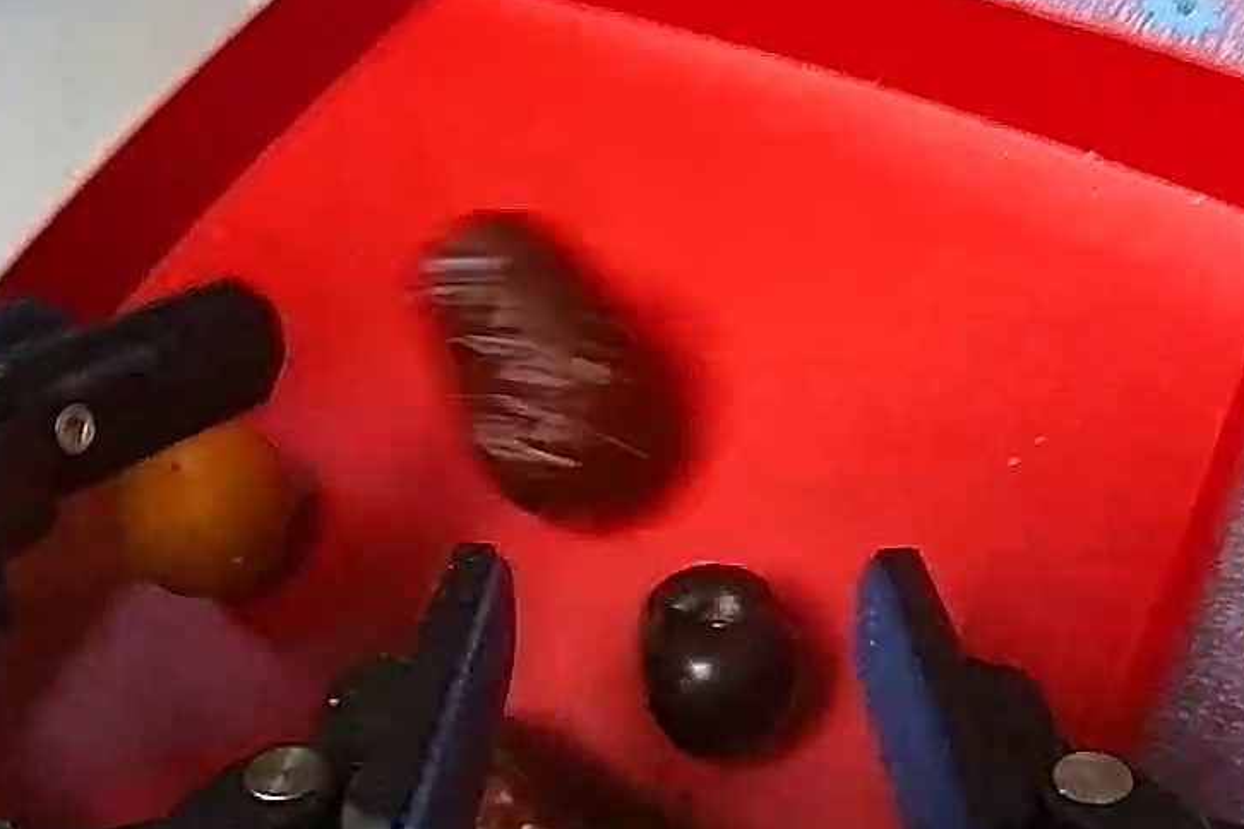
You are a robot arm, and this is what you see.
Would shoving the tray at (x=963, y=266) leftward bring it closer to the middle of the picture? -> Yes.
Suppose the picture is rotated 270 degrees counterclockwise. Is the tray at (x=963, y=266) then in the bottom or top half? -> Bottom.
